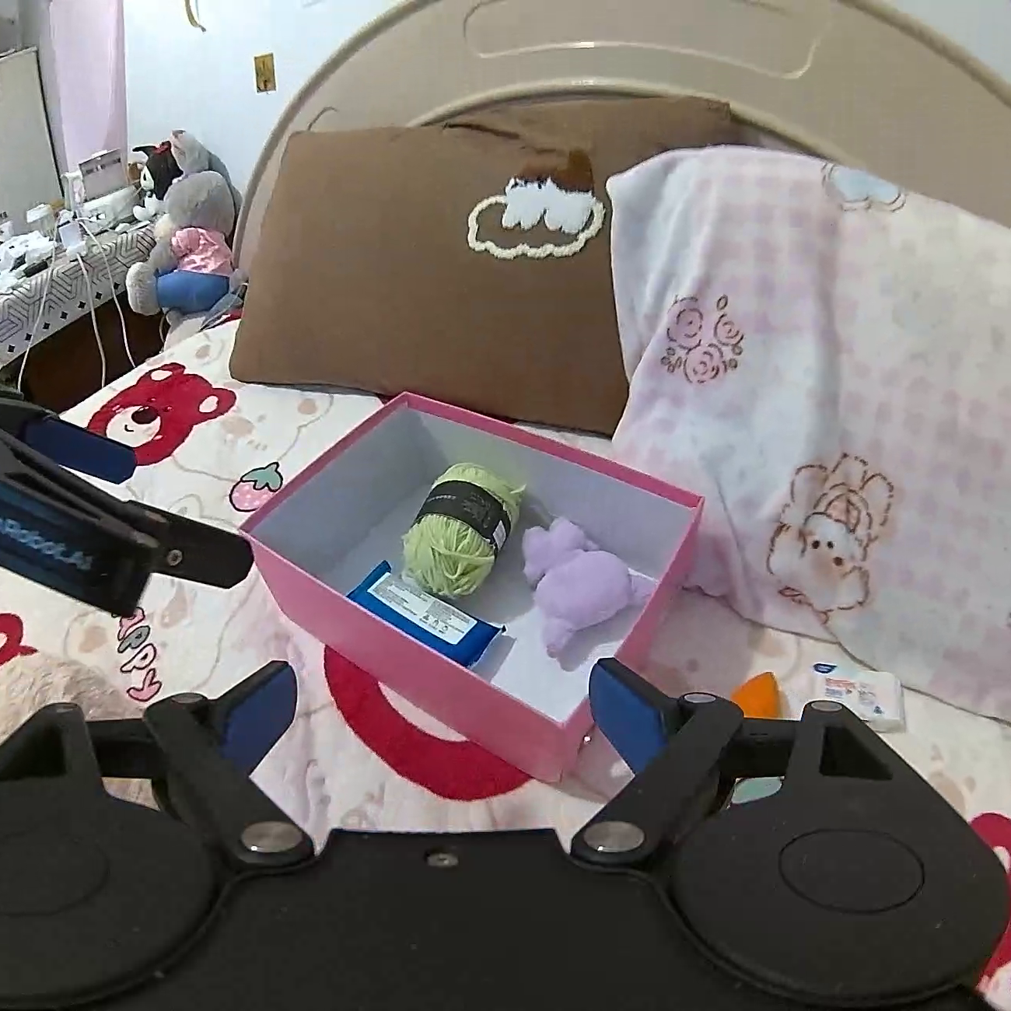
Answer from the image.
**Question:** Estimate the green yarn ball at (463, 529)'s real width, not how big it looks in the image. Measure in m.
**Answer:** It's about 0.072 m across.

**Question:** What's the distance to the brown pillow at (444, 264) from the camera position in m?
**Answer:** The depth is 0.553 m.

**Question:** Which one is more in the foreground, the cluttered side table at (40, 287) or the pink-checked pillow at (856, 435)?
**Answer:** The pink-checked pillow is closer to the camera.

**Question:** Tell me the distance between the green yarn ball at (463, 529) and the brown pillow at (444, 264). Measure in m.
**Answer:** Somewhere around 0.304 m.

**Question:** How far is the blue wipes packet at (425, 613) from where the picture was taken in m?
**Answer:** Roughly 0.444 m.

